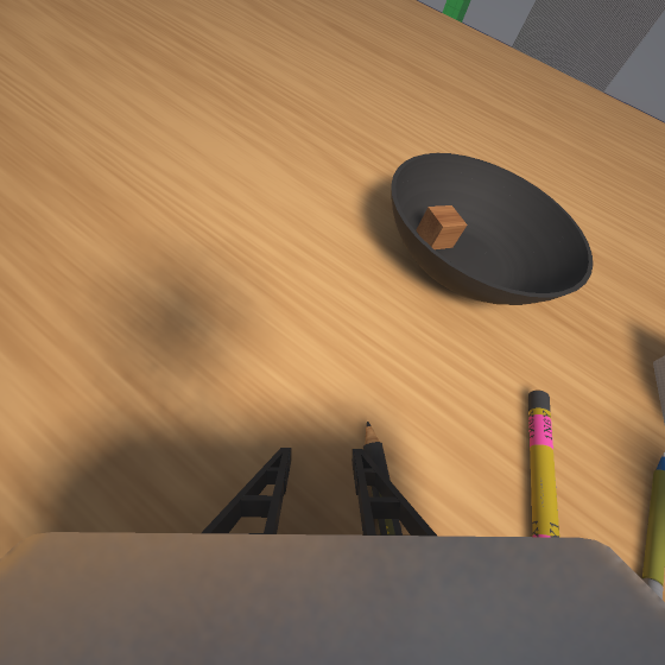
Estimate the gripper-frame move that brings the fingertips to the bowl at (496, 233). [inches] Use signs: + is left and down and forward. -5.4, -4.1, 5.9
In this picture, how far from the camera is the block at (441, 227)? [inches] 9.8
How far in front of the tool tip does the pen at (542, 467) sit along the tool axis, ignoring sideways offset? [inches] 0.6
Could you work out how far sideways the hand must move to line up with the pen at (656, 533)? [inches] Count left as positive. -6.3
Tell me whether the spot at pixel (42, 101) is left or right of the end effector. left
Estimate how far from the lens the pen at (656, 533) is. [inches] 7.0
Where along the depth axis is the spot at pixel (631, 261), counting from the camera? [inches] 13.1
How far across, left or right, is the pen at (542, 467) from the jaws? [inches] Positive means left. -4.2
